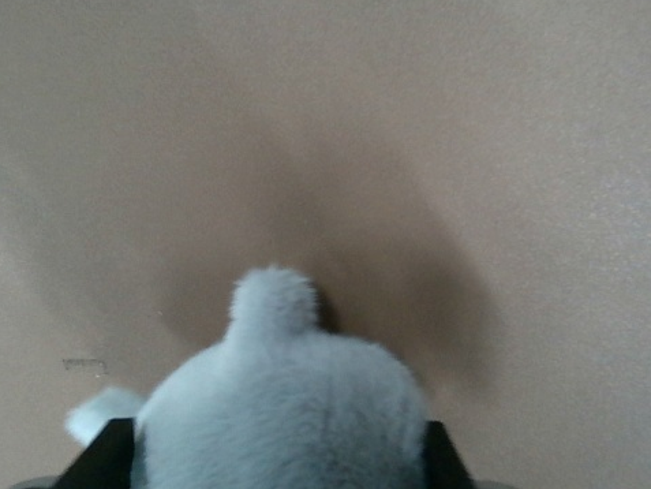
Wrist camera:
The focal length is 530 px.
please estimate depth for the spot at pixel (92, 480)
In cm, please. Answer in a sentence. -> The distance between the lens and the spot at pixel (92, 480) is 12.0 cm.
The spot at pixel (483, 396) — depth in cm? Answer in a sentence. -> The camera sees the spot at pixel (483, 396) at a depth of 15.6 cm.
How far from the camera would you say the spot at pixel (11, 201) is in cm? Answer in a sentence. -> The distance between the lens and the spot at pixel (11, 201) is 17.9 cm.
